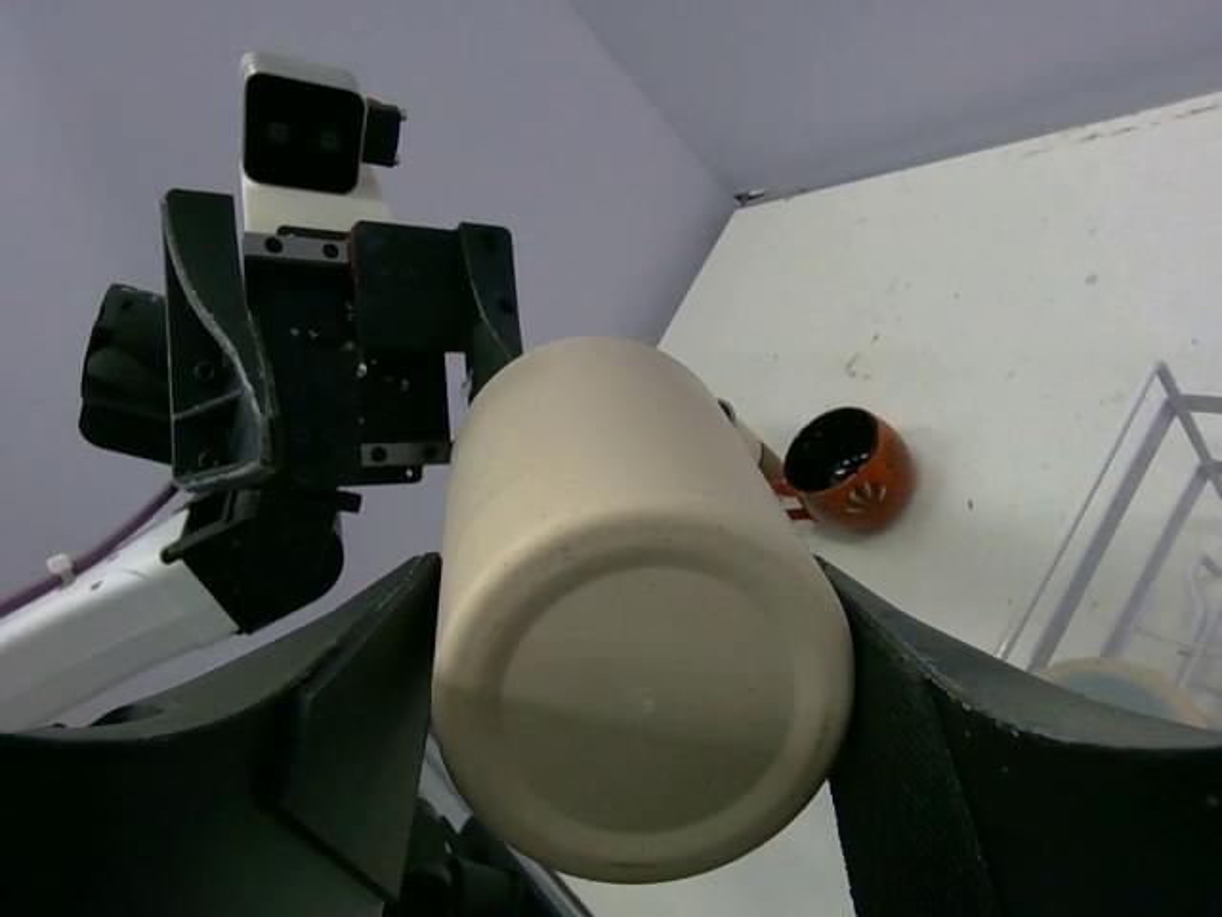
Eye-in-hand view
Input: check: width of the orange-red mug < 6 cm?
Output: no
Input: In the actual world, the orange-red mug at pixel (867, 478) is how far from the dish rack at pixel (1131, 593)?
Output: 16 cm
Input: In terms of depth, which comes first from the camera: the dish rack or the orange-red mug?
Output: the dish rack
